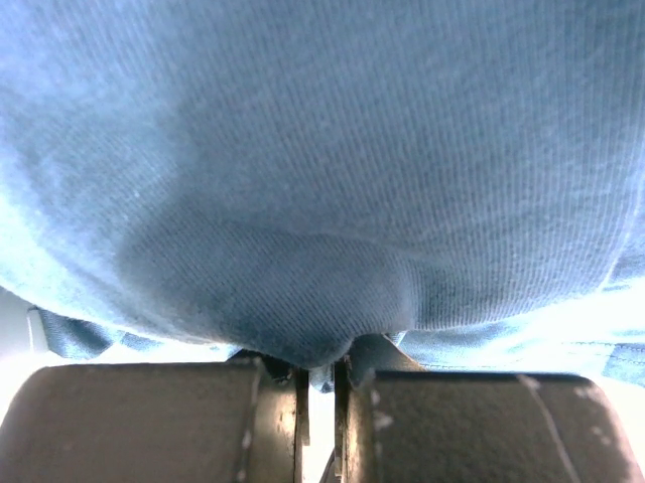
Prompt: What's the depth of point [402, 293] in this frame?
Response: 0.082 m from the camera.

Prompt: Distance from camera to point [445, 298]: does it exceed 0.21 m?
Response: no

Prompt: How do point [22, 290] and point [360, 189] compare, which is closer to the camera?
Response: The nearer one is point [360, 189].

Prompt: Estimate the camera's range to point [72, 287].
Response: Point [72, 287] sits about 0.085 m away.

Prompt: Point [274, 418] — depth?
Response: About 0.047 m from the camera.

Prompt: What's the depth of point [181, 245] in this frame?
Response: I'd estimate 0.074 m.

